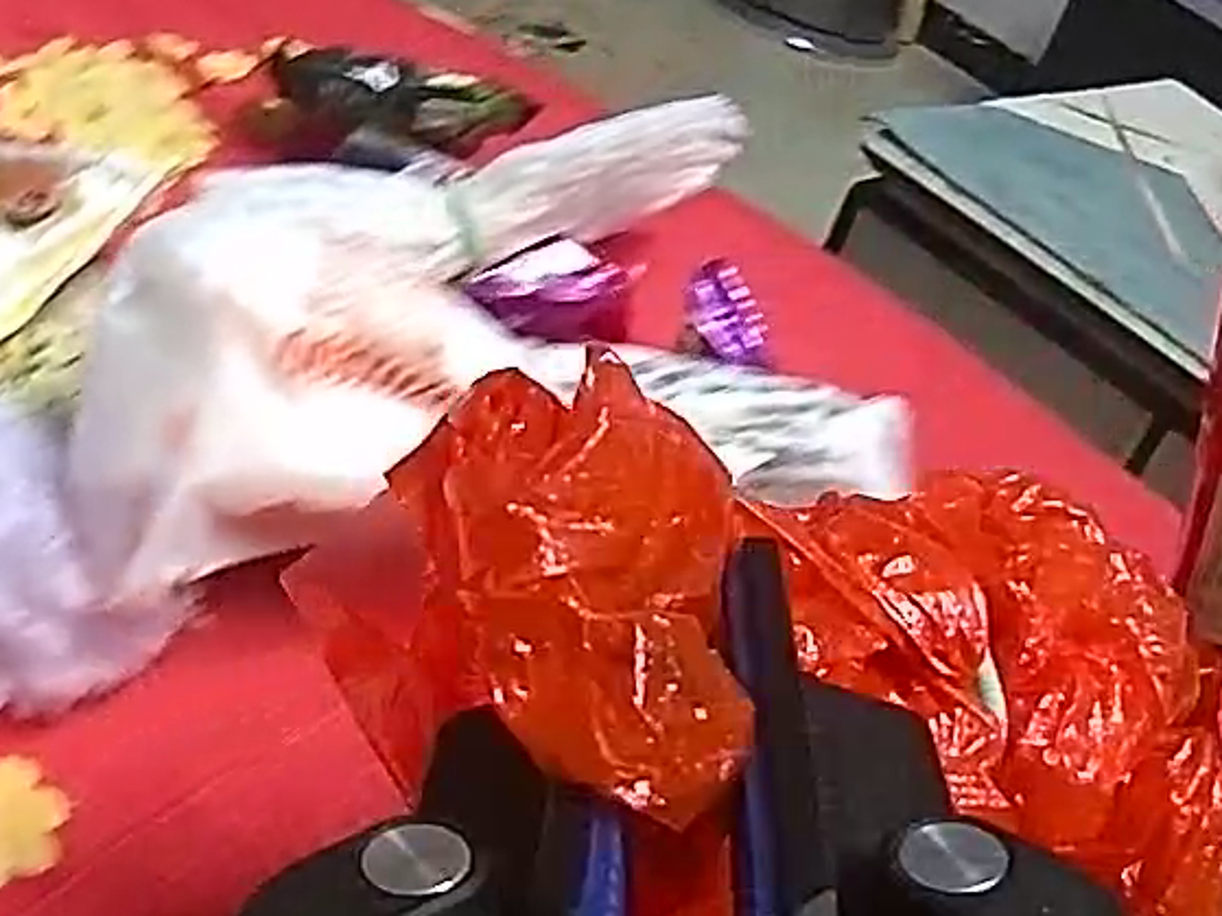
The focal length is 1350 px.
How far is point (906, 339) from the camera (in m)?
0.431
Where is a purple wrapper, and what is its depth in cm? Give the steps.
Position in the image: (562, 287)
Edges: (472, 277), (628, 301)
Span in pixels = sqrt((628 - 472)^2 + (301 - 277)^2) = 158 px
Real span ≈ 3.6 cm
Distance = focal length * real span / span in pixels = 1350 * 3.6 / 158 = 30.8 cm
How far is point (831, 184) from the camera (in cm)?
204.7
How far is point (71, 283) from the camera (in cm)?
30.9
